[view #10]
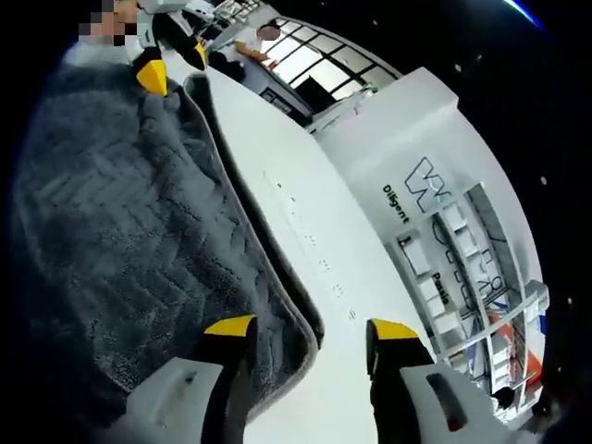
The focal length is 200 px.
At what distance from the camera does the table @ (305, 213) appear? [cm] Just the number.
33

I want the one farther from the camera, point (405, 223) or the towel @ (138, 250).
point (405, 223)

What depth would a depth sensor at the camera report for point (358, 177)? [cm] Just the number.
239

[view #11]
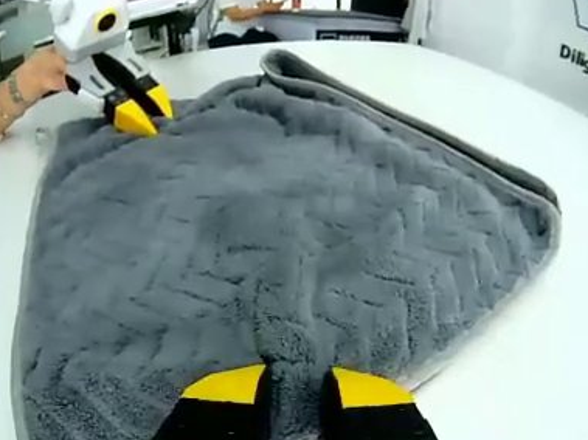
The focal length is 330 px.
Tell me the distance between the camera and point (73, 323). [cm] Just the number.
12

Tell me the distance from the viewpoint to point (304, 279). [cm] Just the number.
15

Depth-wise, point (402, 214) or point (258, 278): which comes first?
point (258, 278)

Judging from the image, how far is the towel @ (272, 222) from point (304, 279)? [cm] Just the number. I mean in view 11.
4

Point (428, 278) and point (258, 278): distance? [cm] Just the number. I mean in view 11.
8

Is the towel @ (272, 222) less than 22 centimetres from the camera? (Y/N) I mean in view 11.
Y

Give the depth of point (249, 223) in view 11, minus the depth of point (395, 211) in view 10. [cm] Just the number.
-210

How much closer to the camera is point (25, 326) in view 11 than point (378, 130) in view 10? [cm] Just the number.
203

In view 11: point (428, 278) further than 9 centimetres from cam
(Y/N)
Y

